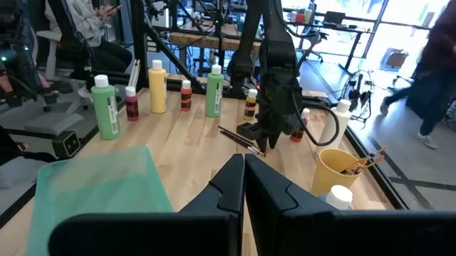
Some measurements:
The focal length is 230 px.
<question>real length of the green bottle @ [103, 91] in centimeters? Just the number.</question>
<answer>16.4</answer>
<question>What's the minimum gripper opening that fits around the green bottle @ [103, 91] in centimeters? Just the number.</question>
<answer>4.8</answer>
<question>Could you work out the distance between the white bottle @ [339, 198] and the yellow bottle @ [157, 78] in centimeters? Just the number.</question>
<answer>54.9</answer>
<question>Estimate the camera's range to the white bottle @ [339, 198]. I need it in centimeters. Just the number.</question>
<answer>36.7</answer>
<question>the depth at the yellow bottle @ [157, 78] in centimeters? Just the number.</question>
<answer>67.2</answer>
